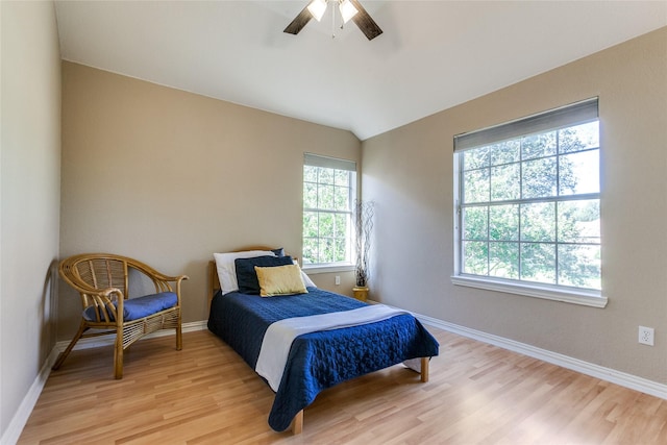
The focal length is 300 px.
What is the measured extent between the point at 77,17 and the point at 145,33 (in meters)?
0.46

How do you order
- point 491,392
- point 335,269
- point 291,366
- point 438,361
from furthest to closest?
1. point 335,269
2. point 438,361
3. point 491,392
4. point 291,366

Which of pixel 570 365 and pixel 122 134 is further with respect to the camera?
pixel 122 134

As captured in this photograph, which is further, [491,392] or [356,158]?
[356,158]

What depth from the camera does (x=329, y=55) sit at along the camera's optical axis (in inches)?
121

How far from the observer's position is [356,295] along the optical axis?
4.26 metres

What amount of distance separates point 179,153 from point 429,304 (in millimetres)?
3270

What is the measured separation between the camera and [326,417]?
1803 millimetres

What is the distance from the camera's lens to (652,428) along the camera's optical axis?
68.1 inches

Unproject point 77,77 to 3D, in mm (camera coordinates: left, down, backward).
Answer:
(2336, -1322, -2781)

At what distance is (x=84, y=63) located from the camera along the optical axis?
9.18ft

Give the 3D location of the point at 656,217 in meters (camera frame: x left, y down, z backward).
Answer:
(-2.23, -0.04, -2.11)

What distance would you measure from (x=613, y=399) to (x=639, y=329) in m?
0.54

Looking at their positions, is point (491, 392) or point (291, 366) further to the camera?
point (491, 392)

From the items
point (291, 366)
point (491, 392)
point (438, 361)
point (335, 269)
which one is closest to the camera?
point (291, 366)

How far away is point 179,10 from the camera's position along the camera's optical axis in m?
2.47

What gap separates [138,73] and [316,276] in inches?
118

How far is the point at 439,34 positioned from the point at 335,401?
9.88 feet

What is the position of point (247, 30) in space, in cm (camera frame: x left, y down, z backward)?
(77, -171, -271)

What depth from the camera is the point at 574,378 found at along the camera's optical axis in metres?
2.31

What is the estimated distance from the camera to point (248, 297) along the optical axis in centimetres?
287

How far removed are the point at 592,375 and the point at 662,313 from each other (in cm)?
67

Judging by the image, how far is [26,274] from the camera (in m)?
1.74
